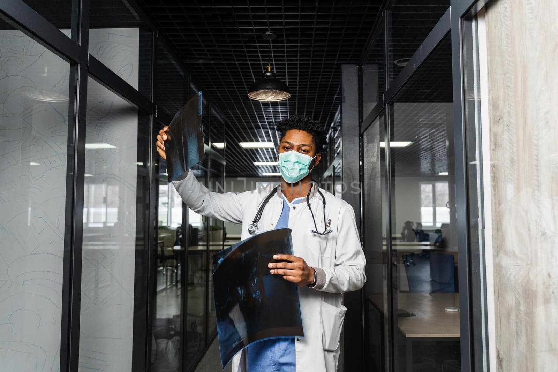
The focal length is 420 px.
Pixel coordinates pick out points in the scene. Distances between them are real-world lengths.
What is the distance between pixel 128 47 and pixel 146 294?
1.47 meters

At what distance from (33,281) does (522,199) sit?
5.16 ft

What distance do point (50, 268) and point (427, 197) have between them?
1.54 m

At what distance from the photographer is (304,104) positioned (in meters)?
5.63

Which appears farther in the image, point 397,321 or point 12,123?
point 397,321

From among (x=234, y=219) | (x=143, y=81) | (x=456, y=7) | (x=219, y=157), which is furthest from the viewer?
(x=219, y=157)

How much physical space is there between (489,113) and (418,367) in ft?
4.49

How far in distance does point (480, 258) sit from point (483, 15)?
0.68m

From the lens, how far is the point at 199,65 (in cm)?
417

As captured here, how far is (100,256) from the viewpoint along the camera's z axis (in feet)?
6.88

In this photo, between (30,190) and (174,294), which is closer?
(30,190)

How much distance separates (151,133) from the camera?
2.67m

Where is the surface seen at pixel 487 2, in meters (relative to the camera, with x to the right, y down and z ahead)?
(0.56, -0.50, 1.13)

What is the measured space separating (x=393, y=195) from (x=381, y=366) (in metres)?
1.09

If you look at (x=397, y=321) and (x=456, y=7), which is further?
(x=397, y=321)

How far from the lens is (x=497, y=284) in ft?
3.58

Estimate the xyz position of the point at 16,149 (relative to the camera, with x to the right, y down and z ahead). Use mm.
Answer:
(-928, -131, 1480)

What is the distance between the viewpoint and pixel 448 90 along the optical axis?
147 centimetres

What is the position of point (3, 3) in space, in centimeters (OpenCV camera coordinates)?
(-76, -51, 116)

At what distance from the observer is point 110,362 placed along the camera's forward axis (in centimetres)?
220

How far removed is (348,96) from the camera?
3400 millimetres

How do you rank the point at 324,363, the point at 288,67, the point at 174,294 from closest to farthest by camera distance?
the point at 324,363
the point at 174,294
the point at 288,67

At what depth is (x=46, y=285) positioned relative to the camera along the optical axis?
60.7 inches
